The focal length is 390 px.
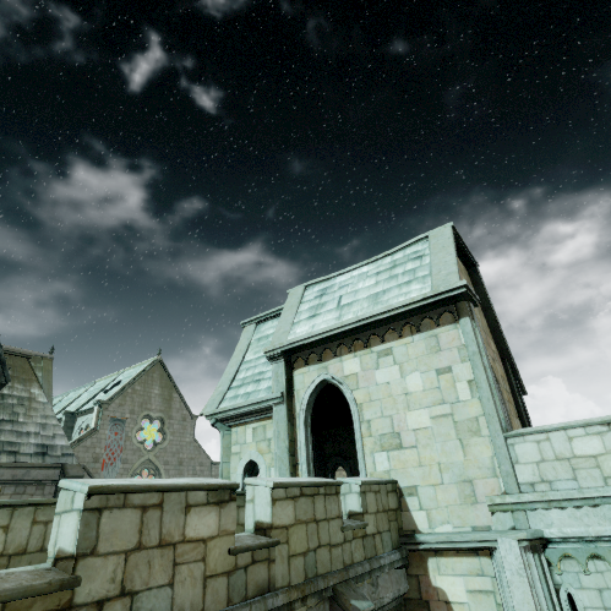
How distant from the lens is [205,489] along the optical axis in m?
5.39

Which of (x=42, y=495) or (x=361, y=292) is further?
(x=42, y=495)

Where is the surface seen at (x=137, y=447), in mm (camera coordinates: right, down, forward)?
(-16726, 14283, 40285)

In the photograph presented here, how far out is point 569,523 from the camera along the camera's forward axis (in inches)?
308

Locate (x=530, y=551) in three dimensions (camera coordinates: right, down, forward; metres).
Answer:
(4.62, 5.03, 7.99)

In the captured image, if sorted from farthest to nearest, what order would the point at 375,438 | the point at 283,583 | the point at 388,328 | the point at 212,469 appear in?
the point at 212,469 > the point at 388,328 > the point at 375,438 > the point at 283,583

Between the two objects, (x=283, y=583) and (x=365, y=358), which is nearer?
(x=283, y=583)

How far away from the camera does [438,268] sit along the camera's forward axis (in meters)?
11.1

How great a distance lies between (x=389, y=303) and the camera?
11350 mm

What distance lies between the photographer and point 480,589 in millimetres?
8385

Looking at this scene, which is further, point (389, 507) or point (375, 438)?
point (375, 438)

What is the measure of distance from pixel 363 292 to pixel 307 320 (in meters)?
2.13

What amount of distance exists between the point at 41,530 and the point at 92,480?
3263 millimetres

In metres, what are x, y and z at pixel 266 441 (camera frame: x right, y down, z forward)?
(-1.25, 4.47, 13.02)

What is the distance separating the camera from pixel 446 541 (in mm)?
8767

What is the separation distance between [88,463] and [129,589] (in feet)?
125

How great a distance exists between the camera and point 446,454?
9623mm

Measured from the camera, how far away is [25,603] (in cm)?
358

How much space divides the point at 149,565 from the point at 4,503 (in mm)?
3514

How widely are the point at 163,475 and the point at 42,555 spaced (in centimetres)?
3885

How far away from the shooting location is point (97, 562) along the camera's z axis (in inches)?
163

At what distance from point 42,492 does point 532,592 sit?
68.6 feet

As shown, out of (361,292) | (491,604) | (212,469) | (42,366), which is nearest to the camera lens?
(491,604)
